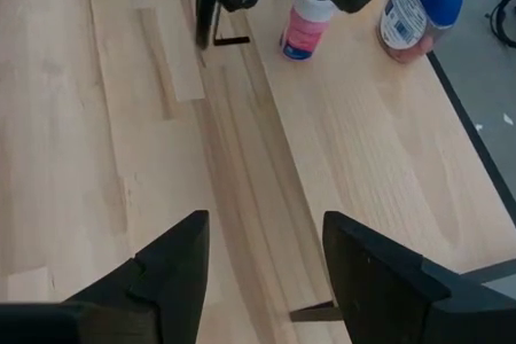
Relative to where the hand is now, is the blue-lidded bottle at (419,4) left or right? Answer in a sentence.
In the photo, the blue-lidded bottle at (419,4) is found to the right of the gripper.
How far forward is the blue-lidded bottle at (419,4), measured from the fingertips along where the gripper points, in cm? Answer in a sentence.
Only counting the approach direction, the blue-lidded bottle at (419,4) is forward of the fingertip plane by 29.2cm.
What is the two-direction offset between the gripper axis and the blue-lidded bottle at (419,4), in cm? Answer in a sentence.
The sideways and vertical offset from the gripper's axis to the blue-lidded bottle at (419,4) is 16.4cm to the right and 7.3cm up.
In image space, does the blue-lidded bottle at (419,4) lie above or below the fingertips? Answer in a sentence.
The blue-lidded bottle at (419,4) appears above the fingertips in the image.
